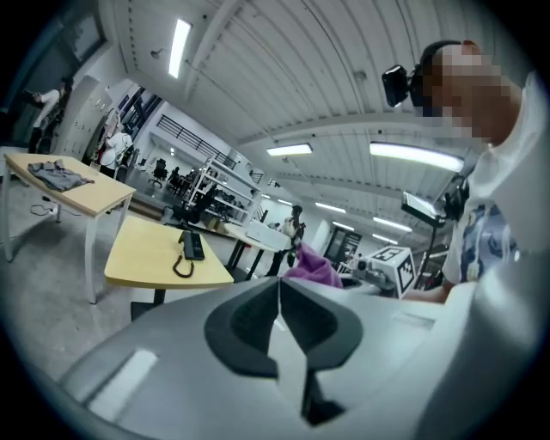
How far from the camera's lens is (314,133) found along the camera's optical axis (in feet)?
6.607

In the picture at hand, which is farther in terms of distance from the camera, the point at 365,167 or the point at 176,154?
the point at 176,154

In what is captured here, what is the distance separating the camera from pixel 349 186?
2.920 m

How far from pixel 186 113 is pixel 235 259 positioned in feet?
11.954

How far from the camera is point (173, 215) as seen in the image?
9.462 ft

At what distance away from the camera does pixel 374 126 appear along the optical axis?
1156 mm

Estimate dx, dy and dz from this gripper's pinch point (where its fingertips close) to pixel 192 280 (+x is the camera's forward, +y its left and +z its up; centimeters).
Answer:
(37.0, 36.8, -22.9)

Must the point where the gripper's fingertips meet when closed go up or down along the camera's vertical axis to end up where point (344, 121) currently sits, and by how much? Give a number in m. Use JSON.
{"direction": "up", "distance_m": 1.292}

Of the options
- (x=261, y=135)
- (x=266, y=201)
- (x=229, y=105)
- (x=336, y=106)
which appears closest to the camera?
(x=336, y=106)

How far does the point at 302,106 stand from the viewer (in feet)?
5.125

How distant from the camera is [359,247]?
4643mm

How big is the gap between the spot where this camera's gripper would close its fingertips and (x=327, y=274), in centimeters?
8.0

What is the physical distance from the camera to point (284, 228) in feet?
7.017

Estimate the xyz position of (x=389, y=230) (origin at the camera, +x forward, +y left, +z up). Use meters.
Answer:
(3.989, -4.338, -0.554)

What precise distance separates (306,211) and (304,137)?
331.9 cm

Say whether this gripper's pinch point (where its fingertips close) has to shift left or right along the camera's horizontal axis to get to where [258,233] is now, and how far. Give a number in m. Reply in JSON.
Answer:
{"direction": "left", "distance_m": 0.252}

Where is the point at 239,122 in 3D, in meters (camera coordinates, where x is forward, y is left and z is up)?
(2.549, 0.824, 2.152)

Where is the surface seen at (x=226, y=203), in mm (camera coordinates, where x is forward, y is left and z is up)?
(3358, 1312, 349)

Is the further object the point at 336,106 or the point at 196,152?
the point at 196,152

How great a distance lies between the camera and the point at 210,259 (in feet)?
2.429

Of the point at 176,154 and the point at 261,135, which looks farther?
the point at 176,154

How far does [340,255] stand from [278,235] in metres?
4.201

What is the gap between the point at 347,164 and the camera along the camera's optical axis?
2361mm

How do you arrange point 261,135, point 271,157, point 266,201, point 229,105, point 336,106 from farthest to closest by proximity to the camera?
point 266,201, point 271,157, point 261,135, point 229,105, point 336,106

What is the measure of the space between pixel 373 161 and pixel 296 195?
3411 millimetres

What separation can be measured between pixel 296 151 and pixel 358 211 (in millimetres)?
3348

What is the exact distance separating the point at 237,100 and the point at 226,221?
2.819m
